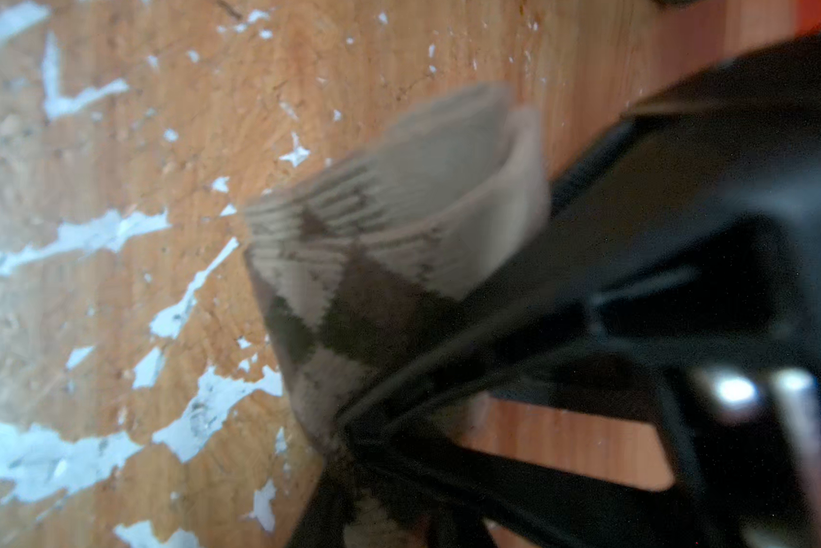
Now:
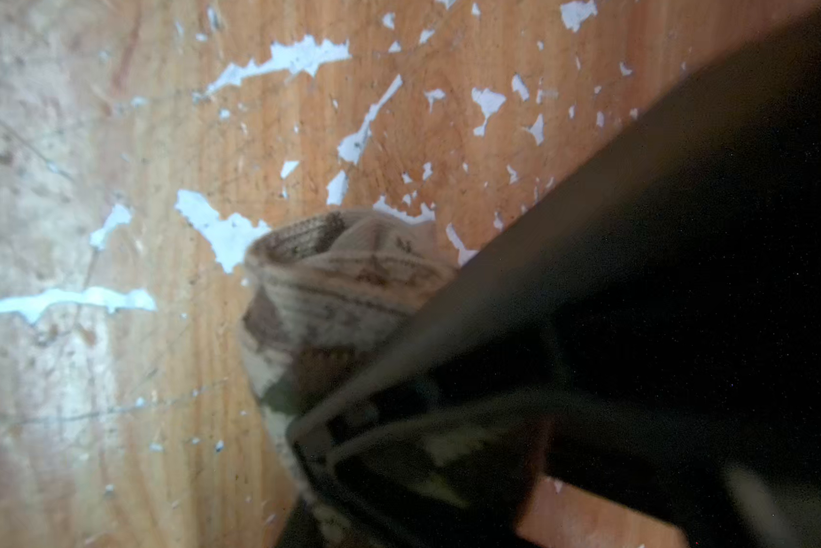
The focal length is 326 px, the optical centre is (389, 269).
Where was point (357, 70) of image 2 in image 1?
[178, 238]
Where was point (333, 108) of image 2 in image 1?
[145, 282]
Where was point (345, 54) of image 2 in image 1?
[162, 224]
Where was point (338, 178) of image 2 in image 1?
[149, 357]
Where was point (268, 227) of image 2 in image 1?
[44, 429]
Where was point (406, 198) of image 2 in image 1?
[243, 364]
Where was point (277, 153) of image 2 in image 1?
[61, 343]
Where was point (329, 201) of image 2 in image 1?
[137, 384]
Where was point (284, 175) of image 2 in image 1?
[71, 365]
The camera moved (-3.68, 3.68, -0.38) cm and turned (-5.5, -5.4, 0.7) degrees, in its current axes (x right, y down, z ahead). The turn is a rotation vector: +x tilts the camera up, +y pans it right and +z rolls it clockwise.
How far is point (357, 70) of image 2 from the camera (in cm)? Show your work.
Match in image 1: (178, 238)
Lens distortion: small, but non-square pixels can throw off triangulation
Depth by eye ≈ 9.0 cm
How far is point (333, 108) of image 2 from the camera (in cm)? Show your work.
Match in image 1: (145, 282)
Lens distortion: small, but non-square pixels can throw off triangulation
Depth by eye ≈ 8.8 cm
